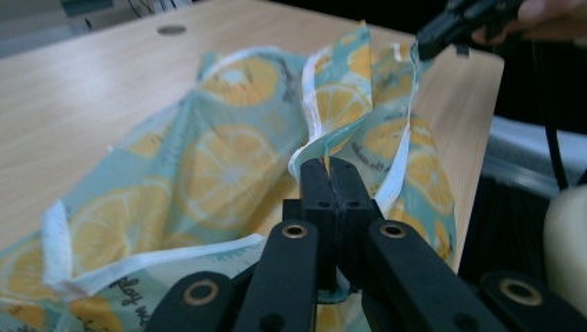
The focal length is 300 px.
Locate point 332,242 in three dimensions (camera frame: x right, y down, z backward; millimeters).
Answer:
(11, 21, -83)

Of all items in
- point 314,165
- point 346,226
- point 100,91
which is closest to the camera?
point 346,226

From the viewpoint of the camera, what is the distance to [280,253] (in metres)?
0.065

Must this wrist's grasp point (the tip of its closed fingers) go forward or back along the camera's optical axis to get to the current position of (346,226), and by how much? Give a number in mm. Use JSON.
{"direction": "back", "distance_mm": 32}

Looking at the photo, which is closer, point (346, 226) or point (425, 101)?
point (346, 226)

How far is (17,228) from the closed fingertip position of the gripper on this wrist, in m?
0.243

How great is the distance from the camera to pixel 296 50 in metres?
0.488

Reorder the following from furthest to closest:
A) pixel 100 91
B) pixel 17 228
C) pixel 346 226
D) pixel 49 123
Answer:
pixel 100 91, pixel 49 123, pixel 17 228, pixel 346 226

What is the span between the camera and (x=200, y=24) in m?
0.554

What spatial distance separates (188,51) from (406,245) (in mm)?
481

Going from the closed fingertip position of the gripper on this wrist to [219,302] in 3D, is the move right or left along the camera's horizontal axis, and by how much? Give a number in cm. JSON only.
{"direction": "left", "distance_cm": 2.3}

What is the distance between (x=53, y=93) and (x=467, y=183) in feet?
1.542

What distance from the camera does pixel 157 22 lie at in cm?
55.1

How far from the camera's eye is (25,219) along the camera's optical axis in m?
0.228

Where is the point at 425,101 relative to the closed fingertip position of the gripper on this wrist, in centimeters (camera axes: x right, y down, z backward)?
(15.7, -8.9, -26.4)

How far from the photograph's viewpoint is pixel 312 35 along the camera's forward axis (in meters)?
0.540

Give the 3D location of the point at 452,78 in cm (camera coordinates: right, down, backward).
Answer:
(22.8, -12.7, -43.1)

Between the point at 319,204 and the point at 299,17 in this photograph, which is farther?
the point at 299,17

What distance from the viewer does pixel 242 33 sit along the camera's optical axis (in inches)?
20.89

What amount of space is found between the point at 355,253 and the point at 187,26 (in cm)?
57.7

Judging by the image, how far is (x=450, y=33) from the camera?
263 mm

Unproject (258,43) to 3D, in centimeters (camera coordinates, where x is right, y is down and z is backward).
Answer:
(-5.9, -20.5, -50.0)

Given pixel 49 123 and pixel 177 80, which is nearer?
pixel 49 123

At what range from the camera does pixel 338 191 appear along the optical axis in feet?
0.295

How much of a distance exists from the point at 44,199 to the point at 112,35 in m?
0.368

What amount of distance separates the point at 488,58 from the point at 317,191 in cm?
53.9

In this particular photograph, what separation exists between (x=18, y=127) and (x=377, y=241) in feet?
1.278
